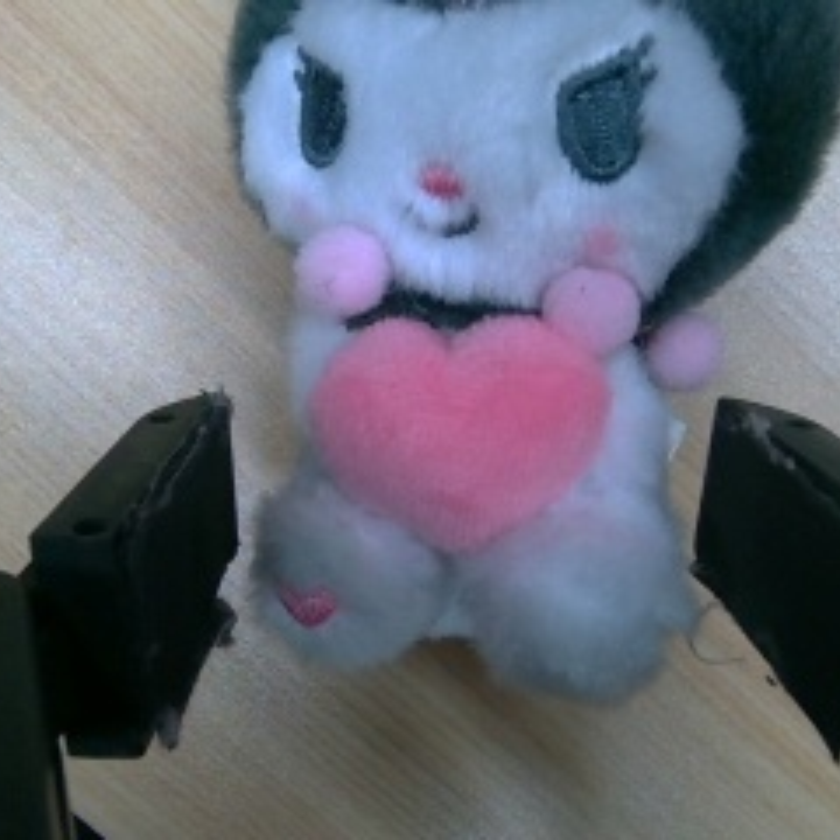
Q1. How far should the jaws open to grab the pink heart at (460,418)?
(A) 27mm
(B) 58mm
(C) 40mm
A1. (A)

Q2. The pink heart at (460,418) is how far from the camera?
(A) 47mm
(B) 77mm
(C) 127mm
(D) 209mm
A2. (B)

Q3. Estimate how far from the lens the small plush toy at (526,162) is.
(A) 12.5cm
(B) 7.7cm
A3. (B)

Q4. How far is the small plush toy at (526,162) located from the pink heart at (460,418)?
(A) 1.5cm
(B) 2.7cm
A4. (B)

